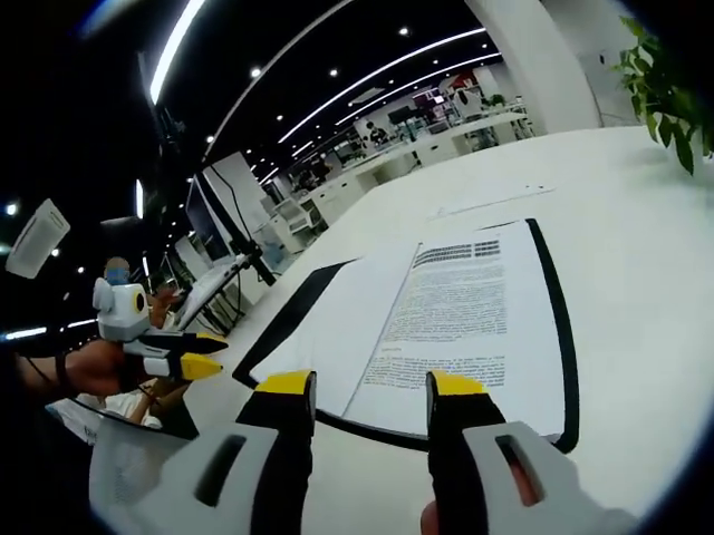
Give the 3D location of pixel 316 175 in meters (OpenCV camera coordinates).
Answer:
(-1.050, -2.071, 4.663)

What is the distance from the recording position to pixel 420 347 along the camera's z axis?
21.9 centimetres

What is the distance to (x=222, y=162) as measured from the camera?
3818 mm

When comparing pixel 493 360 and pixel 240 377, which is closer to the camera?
pixel 493 360

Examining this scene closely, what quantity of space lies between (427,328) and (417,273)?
0.355 ft

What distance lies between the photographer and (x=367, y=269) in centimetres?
42.6

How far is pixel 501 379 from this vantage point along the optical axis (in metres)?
0.146

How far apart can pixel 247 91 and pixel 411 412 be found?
3764 millimetres

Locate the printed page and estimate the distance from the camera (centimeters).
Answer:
(469,307), 22.6 centimeters

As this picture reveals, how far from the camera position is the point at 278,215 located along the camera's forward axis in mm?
3334

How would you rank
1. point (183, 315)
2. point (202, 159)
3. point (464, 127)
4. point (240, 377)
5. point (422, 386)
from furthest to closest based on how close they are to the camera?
point (202, 159)
point (464, 127)
point (183, 315)
point (240, 377)
point (422, 386)

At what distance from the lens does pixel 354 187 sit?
2562mm

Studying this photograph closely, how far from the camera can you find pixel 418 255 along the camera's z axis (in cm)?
36.3

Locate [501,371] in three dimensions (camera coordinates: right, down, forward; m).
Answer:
(0.106, 0.078, 0.151)

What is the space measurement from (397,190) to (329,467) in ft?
2.903

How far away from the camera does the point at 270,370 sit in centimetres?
30.6

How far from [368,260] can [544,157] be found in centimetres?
57.8

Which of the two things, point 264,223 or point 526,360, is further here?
point 264,223
